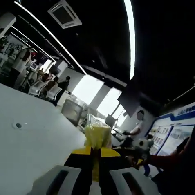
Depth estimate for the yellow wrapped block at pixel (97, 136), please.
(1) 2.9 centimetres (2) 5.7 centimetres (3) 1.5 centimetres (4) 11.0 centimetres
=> 4
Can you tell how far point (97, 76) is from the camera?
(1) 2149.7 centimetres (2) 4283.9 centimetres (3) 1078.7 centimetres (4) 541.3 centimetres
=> 4
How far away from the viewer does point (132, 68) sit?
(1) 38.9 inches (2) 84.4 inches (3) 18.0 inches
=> 2
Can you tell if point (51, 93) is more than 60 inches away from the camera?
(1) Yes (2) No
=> 1
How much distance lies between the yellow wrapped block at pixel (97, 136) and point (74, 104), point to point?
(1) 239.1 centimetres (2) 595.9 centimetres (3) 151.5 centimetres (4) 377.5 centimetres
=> 3
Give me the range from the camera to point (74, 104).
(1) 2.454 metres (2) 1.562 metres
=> 2
